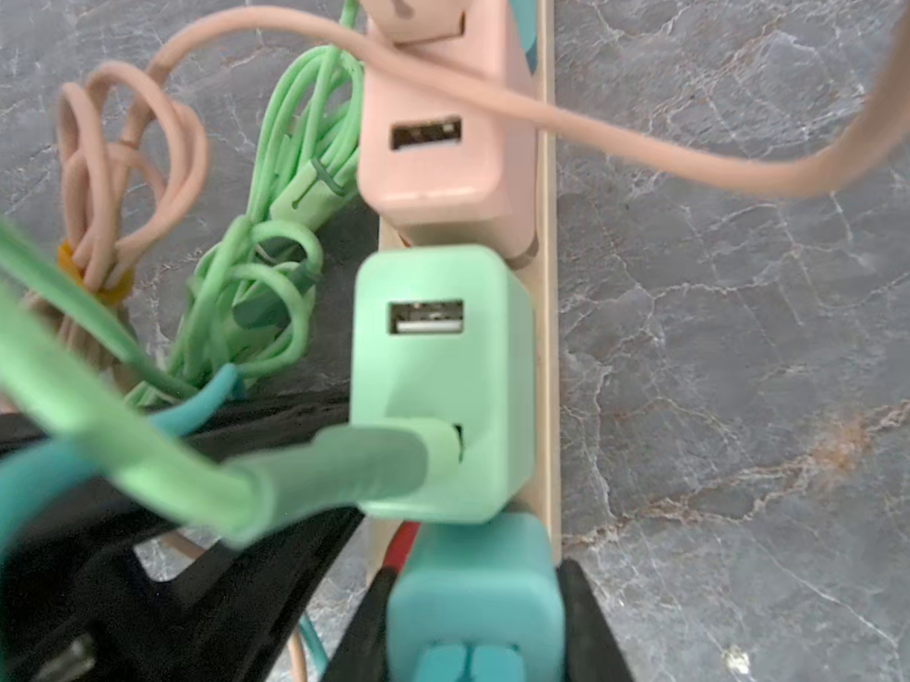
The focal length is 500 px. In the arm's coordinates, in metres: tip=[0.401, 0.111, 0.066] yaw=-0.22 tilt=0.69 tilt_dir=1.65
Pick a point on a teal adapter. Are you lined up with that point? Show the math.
Teal adapter: pixel (440, 301)
Where the gripper would land if lowered straight down: (472, 601)
Gap right in the image ≈ 0.000 m
Gap up in the image ≈ 0.049 m
Image right, in the arm's axes = (cos(yaw), sin(yaw)) = (cos(-0.22), sin(-0.22)) = (0.976, -0.218)
Image up, in the arm's axes = (-sin(yaw), cos(yaw)) = (0.218, 0.976)
Move = gap right × image right + gap up × image up = 0.000 × (0.976, -0.218) + 0.049 × (0.218, 0.976) = (0.011, 0.048) m
Goal = tip + move = (0.401, 0.111) + (0.011, 0.048) = (0.412, 0.159) m
Distance to move = √(0.011² + 0.048²) = 0.049 m
Lined up (within 0.02 m)? 0.049 ≥ 0.02, so no
